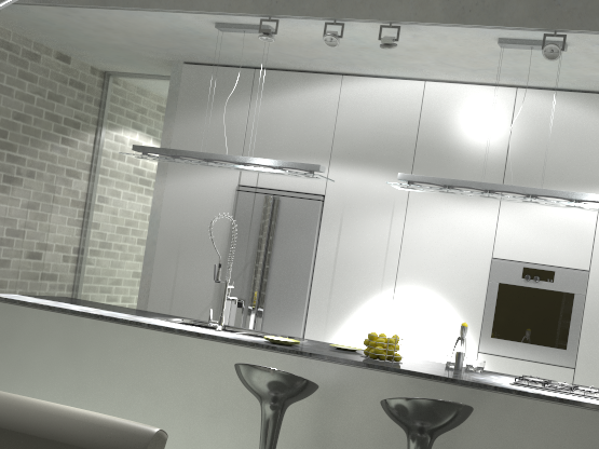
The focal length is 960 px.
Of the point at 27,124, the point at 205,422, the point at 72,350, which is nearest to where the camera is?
the point at 205,422

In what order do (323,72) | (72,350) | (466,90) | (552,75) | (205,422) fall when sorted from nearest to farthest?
1. (205,422)
2. (72,350)
3. (552,75)
4. (466,90)
5. (323,72)

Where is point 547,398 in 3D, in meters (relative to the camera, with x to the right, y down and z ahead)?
(1.29, 0.90, 4.88)

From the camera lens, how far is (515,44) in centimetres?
579

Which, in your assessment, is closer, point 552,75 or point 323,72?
point 552,75

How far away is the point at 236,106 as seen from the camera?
7.86 meters

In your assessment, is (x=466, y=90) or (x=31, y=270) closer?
(x=466, y=90)

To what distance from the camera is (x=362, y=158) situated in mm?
7416

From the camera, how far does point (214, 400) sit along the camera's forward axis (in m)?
5.59

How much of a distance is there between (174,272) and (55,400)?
212 centimetres

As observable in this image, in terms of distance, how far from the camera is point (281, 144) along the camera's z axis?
768 cm

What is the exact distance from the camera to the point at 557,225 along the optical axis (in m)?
6.81

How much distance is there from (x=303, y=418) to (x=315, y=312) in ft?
6.91

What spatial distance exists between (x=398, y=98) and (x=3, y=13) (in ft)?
9.94

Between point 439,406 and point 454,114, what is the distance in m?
3.25

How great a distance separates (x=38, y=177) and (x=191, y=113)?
4.97 ft

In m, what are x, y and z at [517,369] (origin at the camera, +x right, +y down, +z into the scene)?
(1.57, 1.05, 6.81)

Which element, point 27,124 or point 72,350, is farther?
point 27,124

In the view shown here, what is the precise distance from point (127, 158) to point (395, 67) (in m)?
3.03

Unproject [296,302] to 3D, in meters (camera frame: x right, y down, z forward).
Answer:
(-0.02, 0.61, 7.46)

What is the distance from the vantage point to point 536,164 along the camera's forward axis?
6.90 metres

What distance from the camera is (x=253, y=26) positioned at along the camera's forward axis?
646 cm

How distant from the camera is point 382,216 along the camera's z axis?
7308mm
